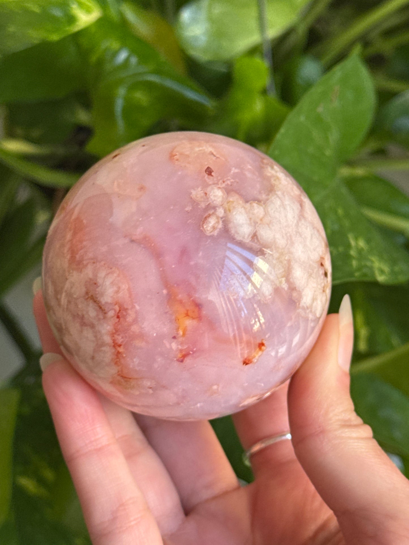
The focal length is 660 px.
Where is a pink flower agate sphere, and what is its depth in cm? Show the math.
Location: (187, 276)
Opposite edges: (74, 365), (298, 187)
Apparent size = √((298 - 74)² + (365 - 187)²) = 286 px
Physical size ≈ 5.6 cm
Distance from the camera = focal length · physical size / apparent size = 660 · 5.6 / 286 = 12.9 cm
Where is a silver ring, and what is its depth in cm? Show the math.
Location: (264, 445)
Opposite edges: (242, 457), (289, 432)
Apparent size = √((289 - 242)² + (457 - 432)²) = 53 px
Physical size ≈ 1.4 cm
Distance from the camera = focal length · physical size / apparent size = 660 · 1.4 / 53 = 17.4 cm
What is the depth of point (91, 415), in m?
0.153
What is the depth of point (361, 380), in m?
0.184
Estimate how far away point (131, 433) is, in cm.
17.3
